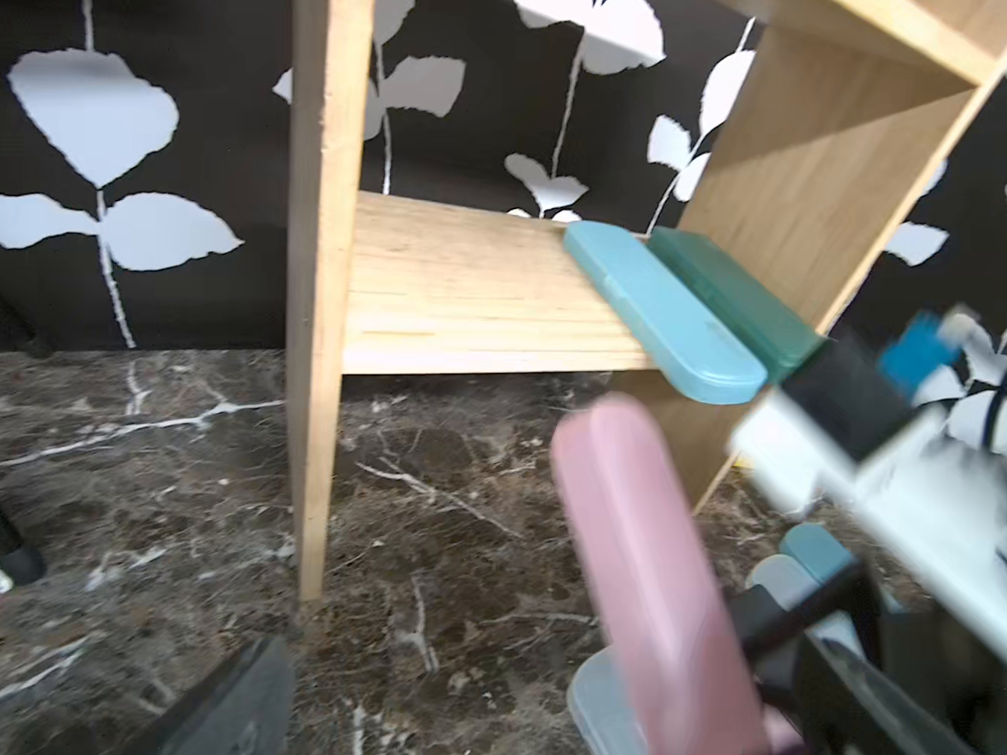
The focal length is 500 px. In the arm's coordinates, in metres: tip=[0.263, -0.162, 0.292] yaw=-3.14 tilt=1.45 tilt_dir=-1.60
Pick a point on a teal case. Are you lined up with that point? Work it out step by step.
Teal case: at (705, 360)
Where the gripper would land, going straight down: below the image
Gap right in the image ≈ 0.115 m
Gap up in the image ≈ 0.220 m
Image right, in the arm's axes = (cos(yaw), sin(yaw)) = (cos(-3.14), sin(-3.14)) = (-1.000, -0.002)
Image up, in the arm's axes = (-sin(yaw), cos(yaw)) = (0.002, -1.000)
Move = gap right * image right + gap up * image up = 0.115 * (-1.000, -0.002) + 0.220 * (0.002, -1.000) = (-0.115, -0.220) m
Target = tip + move = (0.263, -0.162) + (-0.115, -0.220) = (0.148, -0.382) m
Length of the move = sqrt((-0.115)^2 + (-0.220)^2) = 0.248 m
Lined up (within 0.02 m)? 0.248 >= 0.02, so no
